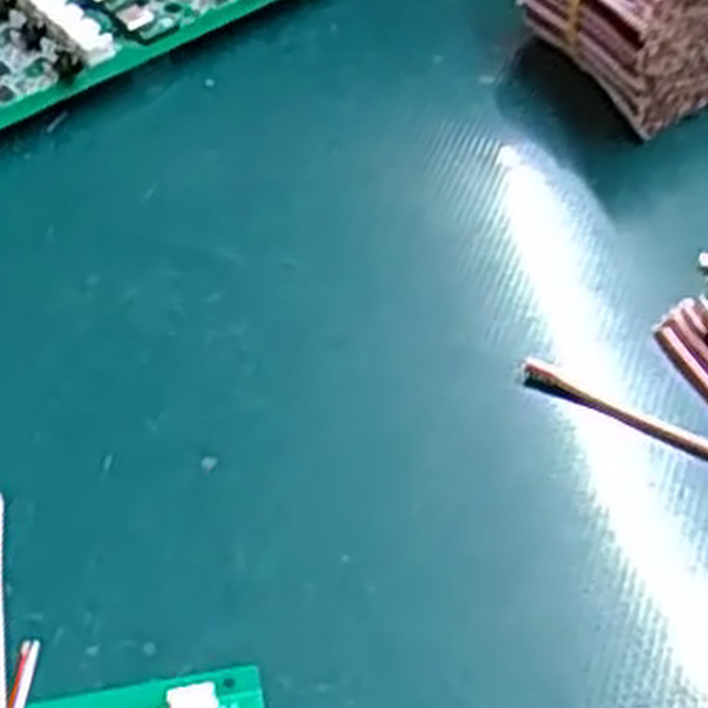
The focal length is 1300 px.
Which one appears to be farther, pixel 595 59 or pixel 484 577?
pixel 595 59

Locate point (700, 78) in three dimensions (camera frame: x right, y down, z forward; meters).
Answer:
(0.080, -0.064, 0.302)

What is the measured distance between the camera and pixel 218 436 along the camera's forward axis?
0.251m

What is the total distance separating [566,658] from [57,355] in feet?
0.395

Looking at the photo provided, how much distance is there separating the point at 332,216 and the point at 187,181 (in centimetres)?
3.6

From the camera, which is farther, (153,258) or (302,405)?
(153,258)

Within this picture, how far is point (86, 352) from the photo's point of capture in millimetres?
269

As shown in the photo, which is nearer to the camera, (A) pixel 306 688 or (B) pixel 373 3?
(A) pixel 306 688

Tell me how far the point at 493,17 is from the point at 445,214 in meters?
0.072

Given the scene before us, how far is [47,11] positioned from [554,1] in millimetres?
125

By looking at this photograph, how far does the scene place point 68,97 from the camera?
31.3 cm

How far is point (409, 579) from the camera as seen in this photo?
0.758 ft

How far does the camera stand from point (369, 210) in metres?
0.294

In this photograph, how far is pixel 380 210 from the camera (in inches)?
11.57

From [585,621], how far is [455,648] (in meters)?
0.023

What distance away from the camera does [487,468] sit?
245mm

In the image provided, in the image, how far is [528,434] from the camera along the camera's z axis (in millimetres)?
251

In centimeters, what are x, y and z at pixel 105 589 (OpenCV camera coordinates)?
(-4.4, 4.2, 23.0)

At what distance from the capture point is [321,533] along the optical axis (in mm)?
238

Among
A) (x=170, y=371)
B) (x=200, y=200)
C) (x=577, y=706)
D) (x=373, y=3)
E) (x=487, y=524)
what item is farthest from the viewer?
(x=373, y=3)

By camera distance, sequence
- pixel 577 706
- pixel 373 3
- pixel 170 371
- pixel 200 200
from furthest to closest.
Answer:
1. pixel 373 3
2. pixel 200 200
3. pixel 170 371
4. pixel 577 706

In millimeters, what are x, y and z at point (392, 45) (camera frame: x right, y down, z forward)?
(10, -79, 333)
